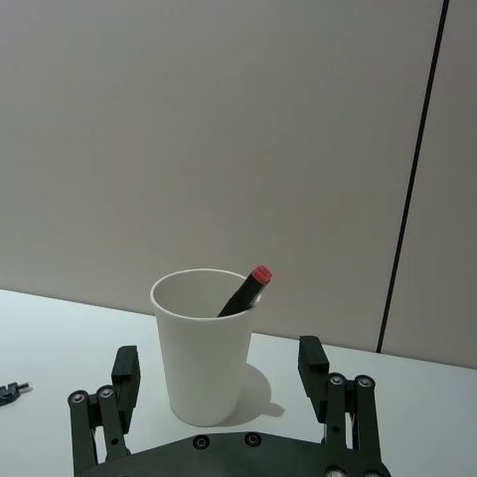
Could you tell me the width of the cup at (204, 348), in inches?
2.6 inches.
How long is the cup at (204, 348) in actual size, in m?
0.125 metres.
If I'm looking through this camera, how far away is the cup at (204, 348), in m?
0.275 metres.
